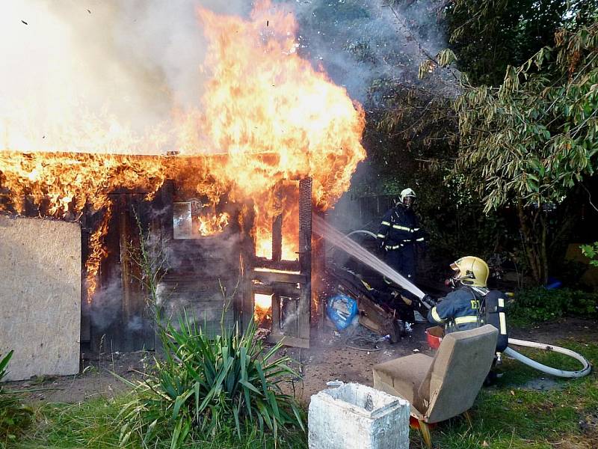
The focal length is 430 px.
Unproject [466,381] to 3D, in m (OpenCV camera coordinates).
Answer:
(1.45, 1.36, 3.71)

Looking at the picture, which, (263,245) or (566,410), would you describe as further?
(263,245)

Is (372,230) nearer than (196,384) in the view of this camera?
No

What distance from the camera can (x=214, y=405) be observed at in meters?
3.57

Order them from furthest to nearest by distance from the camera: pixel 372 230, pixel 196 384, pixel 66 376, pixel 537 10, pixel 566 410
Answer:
pixel 372 230
pixel 537 10
pixel 66 376
pixel 566 410
pixel 196 384

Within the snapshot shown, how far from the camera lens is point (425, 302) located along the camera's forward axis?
18.5 ft

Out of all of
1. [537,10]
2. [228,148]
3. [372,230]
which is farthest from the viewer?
[372,230]

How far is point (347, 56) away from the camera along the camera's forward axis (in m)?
10.0

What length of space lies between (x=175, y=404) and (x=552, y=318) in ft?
24.1

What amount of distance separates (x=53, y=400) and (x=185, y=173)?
3360 millimetres

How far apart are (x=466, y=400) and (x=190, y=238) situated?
433 centimetres

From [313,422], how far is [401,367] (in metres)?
1.35

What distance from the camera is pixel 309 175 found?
6.60 meters

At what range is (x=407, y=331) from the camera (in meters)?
7.29

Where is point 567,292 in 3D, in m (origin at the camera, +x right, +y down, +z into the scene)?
(5.37, 1.37, 8.55)

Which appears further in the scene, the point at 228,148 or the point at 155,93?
the point at 155,93

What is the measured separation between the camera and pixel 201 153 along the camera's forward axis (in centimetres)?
645

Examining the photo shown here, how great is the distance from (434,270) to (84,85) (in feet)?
29.7

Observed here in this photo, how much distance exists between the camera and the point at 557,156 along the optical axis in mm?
4824

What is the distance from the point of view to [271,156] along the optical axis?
21.4ft

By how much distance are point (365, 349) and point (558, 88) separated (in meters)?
4.39

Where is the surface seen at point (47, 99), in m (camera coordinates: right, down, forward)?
(-4.41, -2.19, 7.50)

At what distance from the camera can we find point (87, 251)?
20.0 ft
